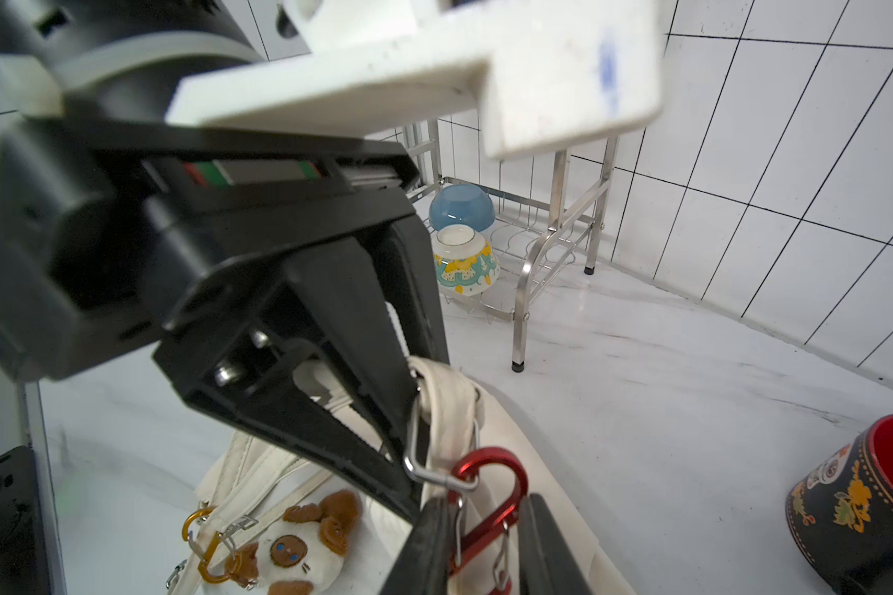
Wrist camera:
On the wrist cam picture, the red carabiner at x=489, y=455 is away from where the fingers aim, vertically, by 0.016 m up.
Along its own axes, the gripper should go toward the brown-and-white plush at x=305, y=548 by 0.142 m left and 0.191 m down.
The left/right displacement of the red carabiner at x=489, y=455 relative to the tool tip is 0.001 m right.
The fingertips would draw even with the brown-and-white plush at x=305, y=548 after a forward move of 0.107 m.
